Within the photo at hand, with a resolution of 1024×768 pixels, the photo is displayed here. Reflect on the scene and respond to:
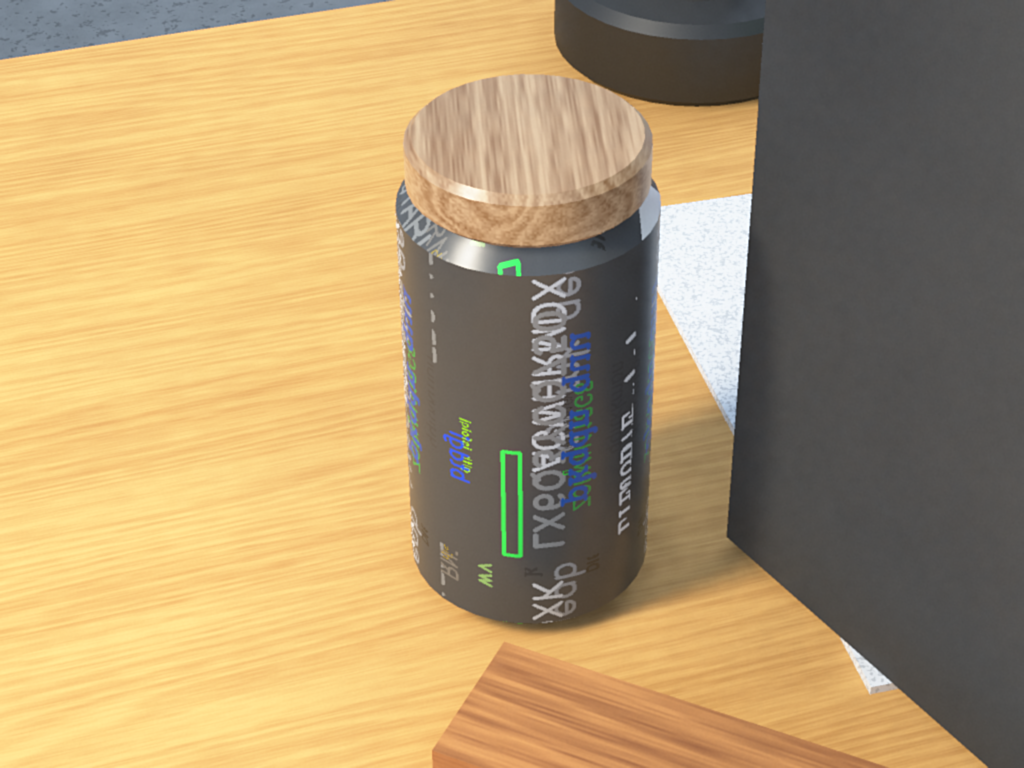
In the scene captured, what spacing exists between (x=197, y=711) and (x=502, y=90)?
182 millimetres

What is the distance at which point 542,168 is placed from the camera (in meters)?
0.497

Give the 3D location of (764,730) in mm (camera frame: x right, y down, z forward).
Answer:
(62, 84, 507)

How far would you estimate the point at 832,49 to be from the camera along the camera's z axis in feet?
1.575

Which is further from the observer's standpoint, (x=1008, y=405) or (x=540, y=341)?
(x=540, y=341)

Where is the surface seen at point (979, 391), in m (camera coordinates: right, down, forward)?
(0.108, 0.002, 0.479)

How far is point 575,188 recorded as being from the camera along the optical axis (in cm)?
49.0

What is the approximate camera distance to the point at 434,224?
1.662ft

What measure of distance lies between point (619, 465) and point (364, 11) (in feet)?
1.227

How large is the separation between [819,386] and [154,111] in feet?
1.178

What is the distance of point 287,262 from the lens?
71.7cm

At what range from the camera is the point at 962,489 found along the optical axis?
1.631ft

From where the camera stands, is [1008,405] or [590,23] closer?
[1008,405]

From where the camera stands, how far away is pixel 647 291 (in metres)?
0.522

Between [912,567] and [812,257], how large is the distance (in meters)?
0.083

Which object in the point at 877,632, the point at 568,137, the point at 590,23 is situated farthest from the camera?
the point at 590,23

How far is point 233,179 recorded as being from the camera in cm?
76.0
